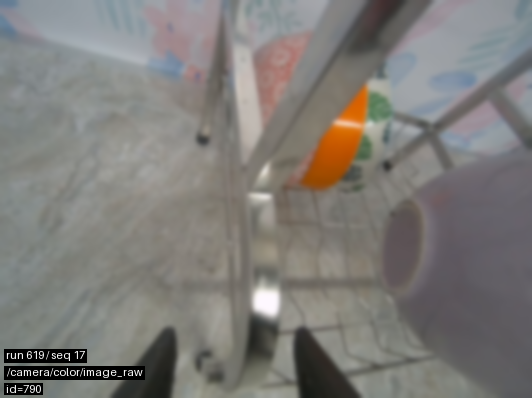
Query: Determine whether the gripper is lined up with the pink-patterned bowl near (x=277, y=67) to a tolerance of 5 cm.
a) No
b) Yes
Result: a
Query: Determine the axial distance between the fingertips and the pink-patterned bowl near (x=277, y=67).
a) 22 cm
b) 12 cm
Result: b
